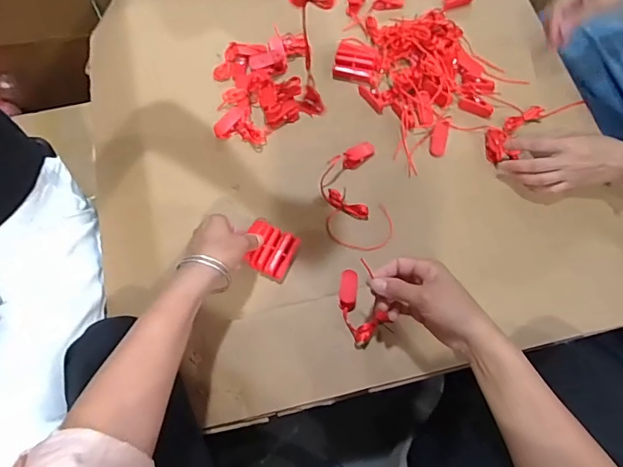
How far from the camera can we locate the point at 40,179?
0.698 meters

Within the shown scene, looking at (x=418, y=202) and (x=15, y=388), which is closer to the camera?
(x=15, y=388)

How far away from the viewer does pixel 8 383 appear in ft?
1.769

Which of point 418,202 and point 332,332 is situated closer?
point 332,332

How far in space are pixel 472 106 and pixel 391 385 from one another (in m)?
0.407

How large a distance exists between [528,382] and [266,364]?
29.0 cm

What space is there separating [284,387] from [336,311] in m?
0.109

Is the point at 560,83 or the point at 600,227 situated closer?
the point at 600,227

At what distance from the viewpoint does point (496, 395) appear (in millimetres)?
450

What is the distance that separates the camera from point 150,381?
40.4cm

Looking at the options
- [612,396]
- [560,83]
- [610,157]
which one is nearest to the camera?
[612,396]

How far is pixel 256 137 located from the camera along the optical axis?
0.664 meters

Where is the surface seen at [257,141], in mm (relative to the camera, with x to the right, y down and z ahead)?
(-77, -131, 668)

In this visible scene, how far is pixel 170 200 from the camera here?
0.651 meters

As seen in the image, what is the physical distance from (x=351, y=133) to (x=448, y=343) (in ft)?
1.114

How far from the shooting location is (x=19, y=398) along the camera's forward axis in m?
0.539

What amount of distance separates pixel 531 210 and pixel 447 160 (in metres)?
0.134

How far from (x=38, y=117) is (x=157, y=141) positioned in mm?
381

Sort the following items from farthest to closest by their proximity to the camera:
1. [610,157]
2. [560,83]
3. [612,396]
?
[560,83] > [610,157] > [612,396]

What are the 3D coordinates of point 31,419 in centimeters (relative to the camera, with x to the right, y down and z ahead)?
(-32.0, 21.3, 53.6)

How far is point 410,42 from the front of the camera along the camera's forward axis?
0.692m

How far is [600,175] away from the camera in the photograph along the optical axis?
60.2 centimetres

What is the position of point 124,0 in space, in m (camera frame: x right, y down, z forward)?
(-0.310, -0.385, 0.776)
